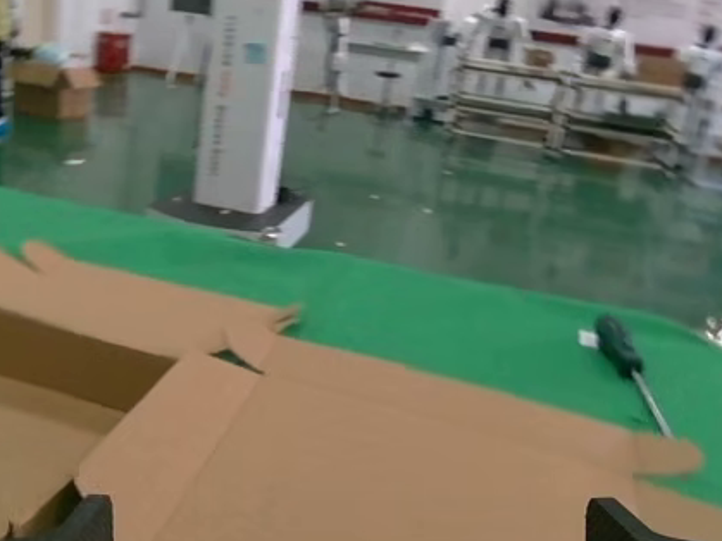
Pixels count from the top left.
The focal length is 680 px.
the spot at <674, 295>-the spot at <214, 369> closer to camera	the spot at <214, 369>
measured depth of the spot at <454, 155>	5.59 meters
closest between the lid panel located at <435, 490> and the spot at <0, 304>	the lid panel located at <435, 490>
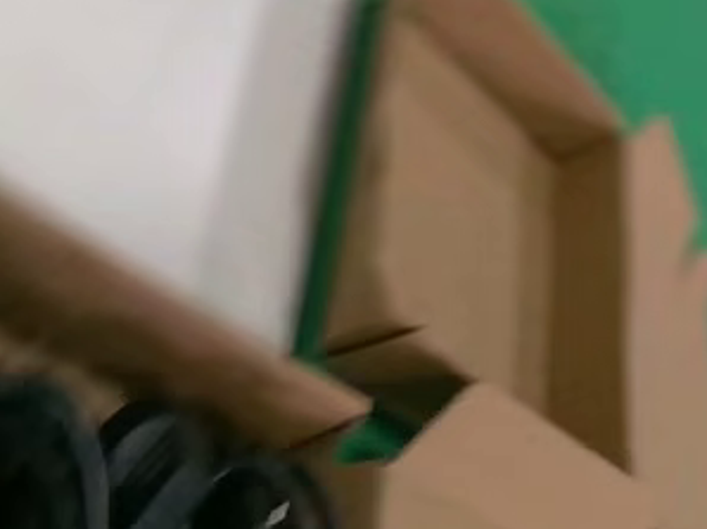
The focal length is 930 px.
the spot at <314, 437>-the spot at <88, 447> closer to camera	the spot at <88, 447>
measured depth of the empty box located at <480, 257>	0.53 meters
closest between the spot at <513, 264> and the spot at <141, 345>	the spot at <141, 345>
